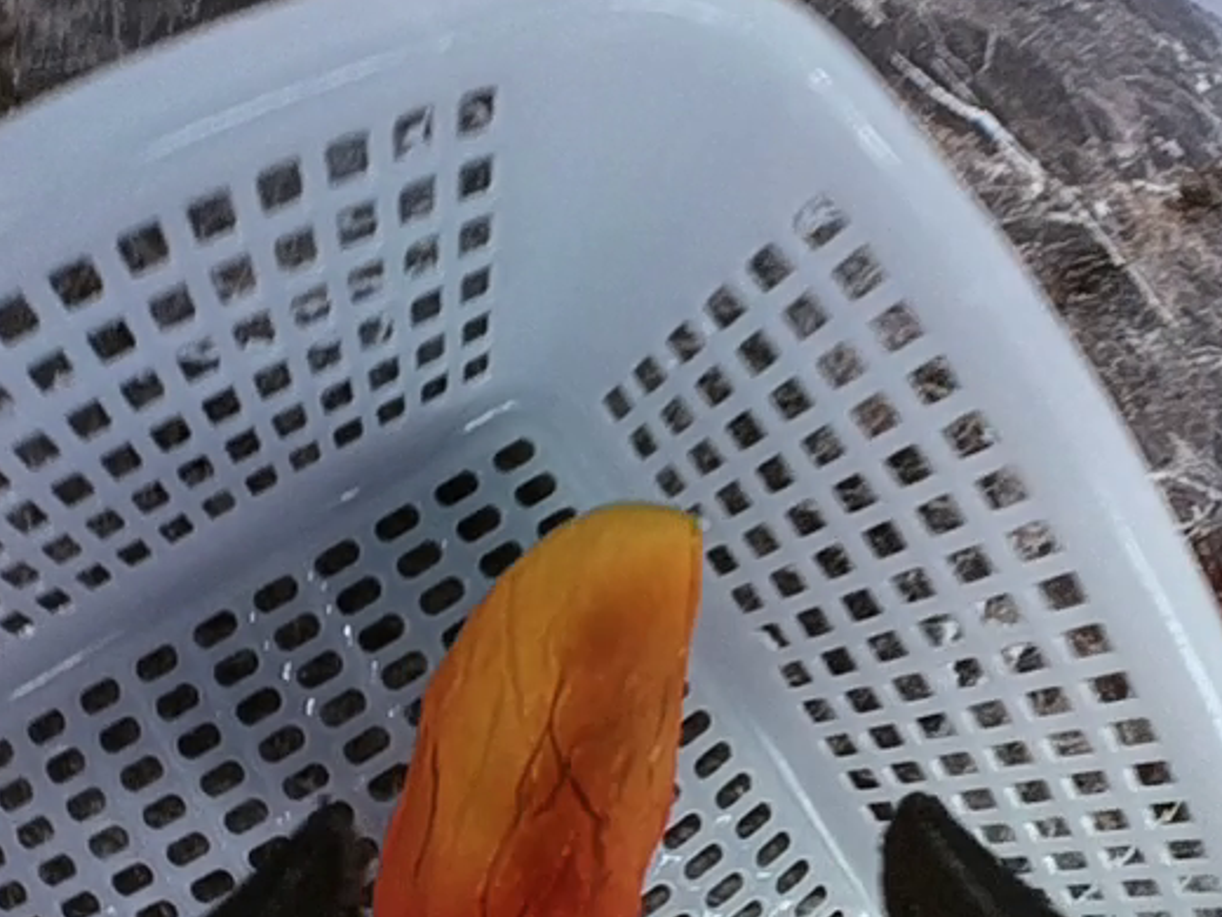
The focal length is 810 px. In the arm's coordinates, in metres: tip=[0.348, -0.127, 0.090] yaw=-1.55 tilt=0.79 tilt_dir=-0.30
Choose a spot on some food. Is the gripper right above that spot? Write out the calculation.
Food: at (529, 817)
Where the gripper would land: (578, 817)
Error right in the image ≈ -0.007 m
Error up in the image ≈ 0.000 m
Image right, in the arm's axes = (cos(yaw), sin(yaw)) = (cos(-1.55), sin(-1.55)) = (0.021, -1.000)
Image up, in the arm's axes = (-sin(yaw), cos(yaw)) = (1.000, 0.021)
Move = error right · image right + error up · image up = -0.007 · (0.021, -1.000) + 0.000 · (1.000, 0.021) = (0.000, 0.007) m
Goal = tip + move = (0.348, -0.127) + (0.000, 0.007) = (0.348, -0.120) m
Length of the move = √(0.000² + 0.007²) = 0.007 m
Lined up (within 0.02 m)? 0.007 < 0.02, so yes
